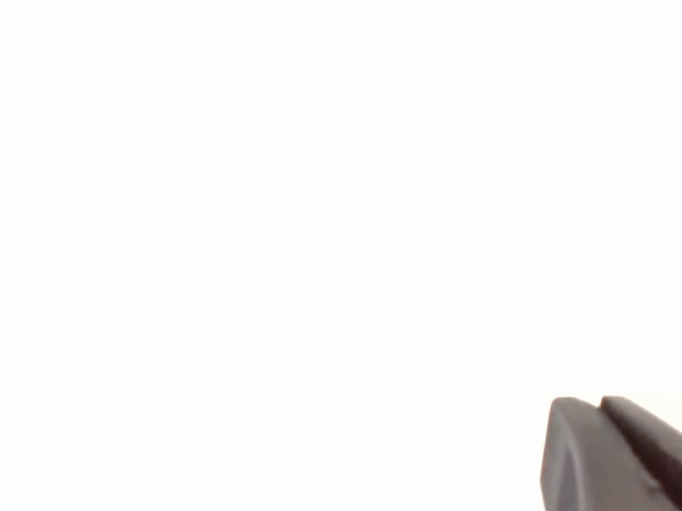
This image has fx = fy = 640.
Q: Length of the straight line joining the surface at (671, 435) and the surface at (575, 468)?
a) 0.086 meters b) 0.029 meters c) 0.050 meters d) 0.017 meters
A: d
Q: I want to know how far the surface at (606, 426) is from the camera.
a) 0.055 meters b) 0.099 meters c) 0.031 meters d) 0.017 meters
A: b
Q: Based on this photo, what's the distance between the surface at (606, 426) and the surface at (661, 457)?
A: 0.009 meters
Q: Say whether the surface at (575, 468) is located less than 0.04 meters from the camera that shot this.
a) Yes b) No
A: b
Q: From where this photo was taken, how far away is the surface at (580, 442)?
a) 0.058 meters b) 0.035 meters c) 0.095 meters
A: c
Q: How far is the surface at (580, 442) from the surface at (661, 477)?
A: 0.011 meters
Q: Report the depth value at the surface at (661, 477).
a) 0.091 meters b) 0.144 meters
A: a
Q: Camera-to-surface at (623, 416) range?
a) 0.197 meters b) 0.103 meters
A: b
